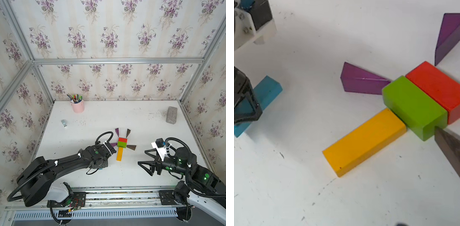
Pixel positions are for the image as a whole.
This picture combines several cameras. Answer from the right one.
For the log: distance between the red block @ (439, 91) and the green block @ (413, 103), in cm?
2.9 centimetres
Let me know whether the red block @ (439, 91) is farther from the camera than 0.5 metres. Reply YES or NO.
NO
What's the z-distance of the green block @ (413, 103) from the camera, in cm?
34.9 centimetres
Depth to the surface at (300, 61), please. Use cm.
44.6 centimetres
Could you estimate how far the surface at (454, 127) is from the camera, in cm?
36.2 centimetres
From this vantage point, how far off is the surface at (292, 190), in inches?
13.6 inches
